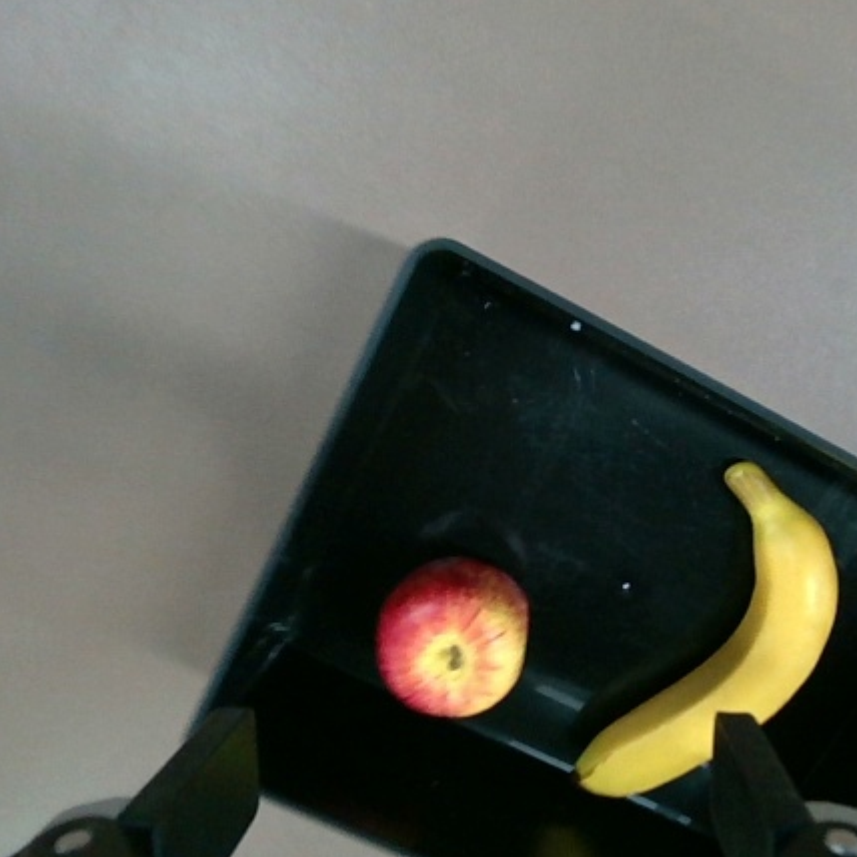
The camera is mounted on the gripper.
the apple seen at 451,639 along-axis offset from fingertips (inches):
7.1
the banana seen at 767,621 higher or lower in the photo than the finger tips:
higher
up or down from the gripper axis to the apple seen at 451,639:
down
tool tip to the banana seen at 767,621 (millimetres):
244
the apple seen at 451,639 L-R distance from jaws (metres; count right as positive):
-0.026
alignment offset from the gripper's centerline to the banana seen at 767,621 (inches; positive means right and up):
(4.9, -1.3)
